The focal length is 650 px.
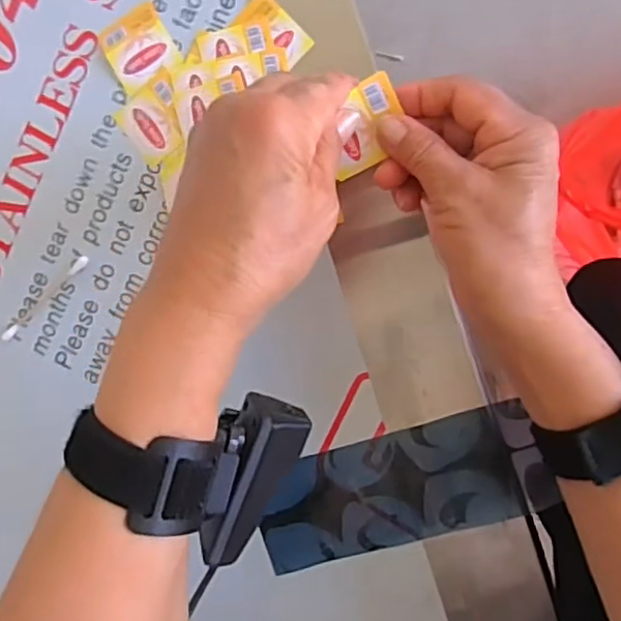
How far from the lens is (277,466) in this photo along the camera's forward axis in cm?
29.1

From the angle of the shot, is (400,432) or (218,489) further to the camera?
(400,432)

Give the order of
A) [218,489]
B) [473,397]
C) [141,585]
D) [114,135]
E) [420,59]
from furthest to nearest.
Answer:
1. [420,59]
2. [114,135]
3. [473,397]
4. [218,489]
5. [141,585]

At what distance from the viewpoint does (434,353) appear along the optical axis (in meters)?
0.351

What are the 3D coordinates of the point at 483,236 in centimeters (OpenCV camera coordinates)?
(7.3, -3.1, 26.4)

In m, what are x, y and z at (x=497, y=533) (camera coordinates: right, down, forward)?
(0.100, 0.118, 0.348)

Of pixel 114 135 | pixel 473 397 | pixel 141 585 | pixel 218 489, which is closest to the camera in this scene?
pixel 141 585

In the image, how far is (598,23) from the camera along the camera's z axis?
0.716 metres

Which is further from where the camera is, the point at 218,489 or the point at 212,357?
the point at 218,489

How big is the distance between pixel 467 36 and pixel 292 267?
62.7 centimetres

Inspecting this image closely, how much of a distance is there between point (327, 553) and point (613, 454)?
0.181 m

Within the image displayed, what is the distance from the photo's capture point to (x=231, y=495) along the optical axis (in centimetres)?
28.4

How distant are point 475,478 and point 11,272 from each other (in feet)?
0.983

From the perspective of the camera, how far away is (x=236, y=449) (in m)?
0.283

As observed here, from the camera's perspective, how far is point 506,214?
0.263 meters

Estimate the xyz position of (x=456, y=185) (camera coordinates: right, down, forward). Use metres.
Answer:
(0.063, -0.054, 0.270)

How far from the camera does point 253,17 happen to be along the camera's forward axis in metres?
0.354

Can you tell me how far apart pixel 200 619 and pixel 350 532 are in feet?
2.166

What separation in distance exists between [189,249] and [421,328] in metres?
0.150

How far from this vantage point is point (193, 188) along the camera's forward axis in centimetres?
25.4

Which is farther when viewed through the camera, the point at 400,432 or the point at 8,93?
the point at 8,93

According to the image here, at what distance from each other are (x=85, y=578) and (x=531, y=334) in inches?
7.56

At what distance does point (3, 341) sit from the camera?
0.414 meters
